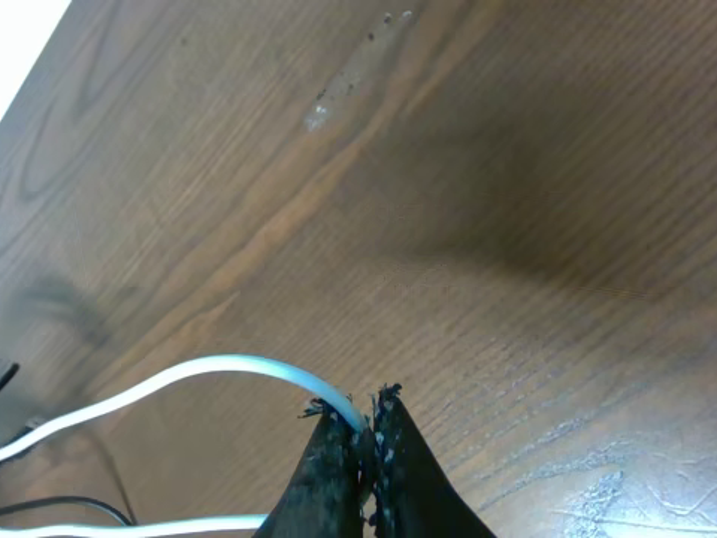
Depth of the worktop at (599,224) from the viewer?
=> Roughly 199 millimetres
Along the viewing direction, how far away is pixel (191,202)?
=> Roughly 324 millimetres
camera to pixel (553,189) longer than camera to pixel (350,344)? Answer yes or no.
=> No
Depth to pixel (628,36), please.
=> Roughly 202 millimetres
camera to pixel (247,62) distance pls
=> Roughly 313 millimetres
